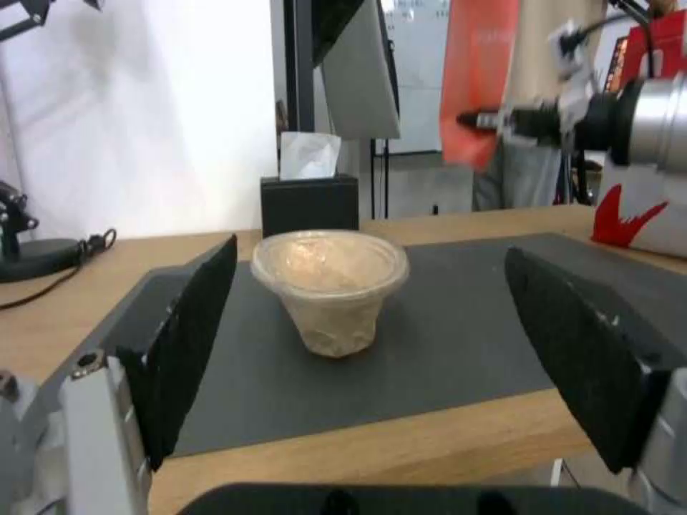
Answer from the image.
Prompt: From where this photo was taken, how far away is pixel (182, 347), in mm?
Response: 90 mm

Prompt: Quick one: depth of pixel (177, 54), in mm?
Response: 759 mm

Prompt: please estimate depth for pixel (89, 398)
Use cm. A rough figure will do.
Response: 7 cm

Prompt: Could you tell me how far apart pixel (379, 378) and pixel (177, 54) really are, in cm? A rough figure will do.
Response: 72 cm

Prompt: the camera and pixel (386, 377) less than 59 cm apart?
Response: Yes

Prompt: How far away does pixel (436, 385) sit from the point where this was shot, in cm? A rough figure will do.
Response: 31 cm

